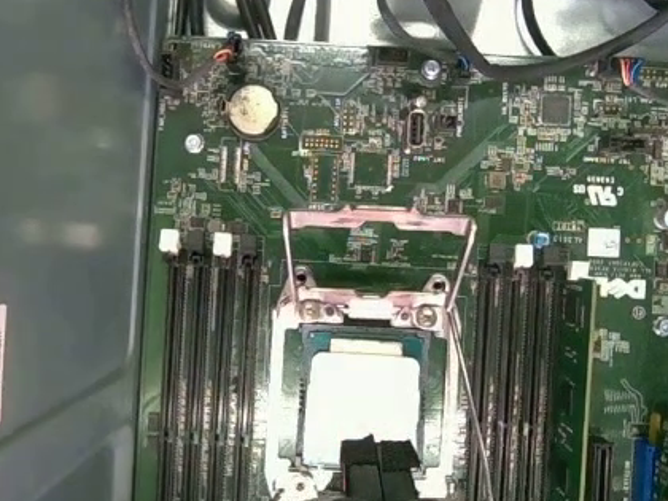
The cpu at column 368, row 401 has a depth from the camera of 25.0 centimetres.
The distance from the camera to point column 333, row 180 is 25.7 centimetres.
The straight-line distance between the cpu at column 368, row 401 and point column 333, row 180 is 8.9 centimetres.
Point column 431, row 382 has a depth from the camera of 25.6 centimetres.
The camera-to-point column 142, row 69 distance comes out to 24.4 centimetres.
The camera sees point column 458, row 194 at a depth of 25.6 centimetres.
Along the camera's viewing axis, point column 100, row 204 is 21.4 centimetres out.
